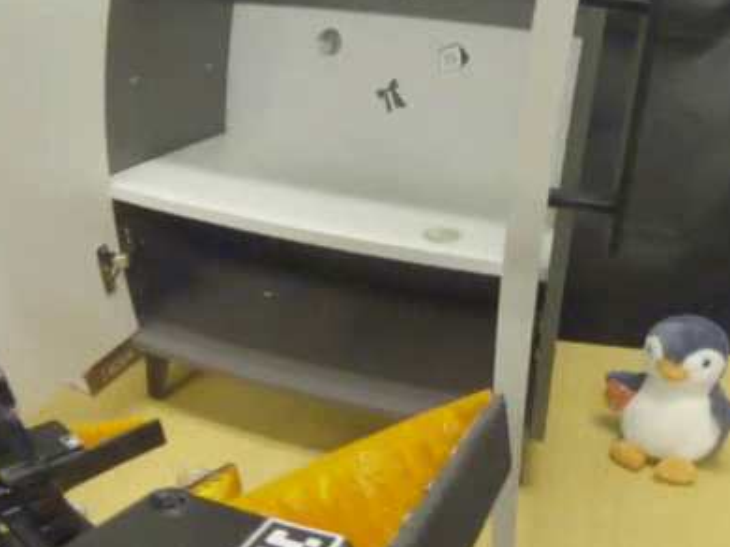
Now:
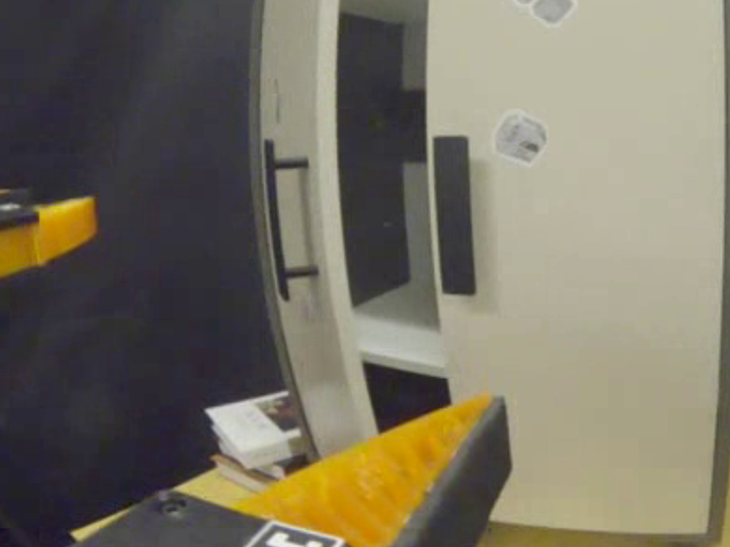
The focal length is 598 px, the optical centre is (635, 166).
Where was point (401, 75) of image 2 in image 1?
out of view
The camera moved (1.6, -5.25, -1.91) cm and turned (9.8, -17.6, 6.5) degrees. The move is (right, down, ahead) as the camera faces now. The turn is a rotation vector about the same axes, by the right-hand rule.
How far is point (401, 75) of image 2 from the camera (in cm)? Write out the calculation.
In image 1: out of view, so can't triangulate
Depth ≈ 82.8 cm
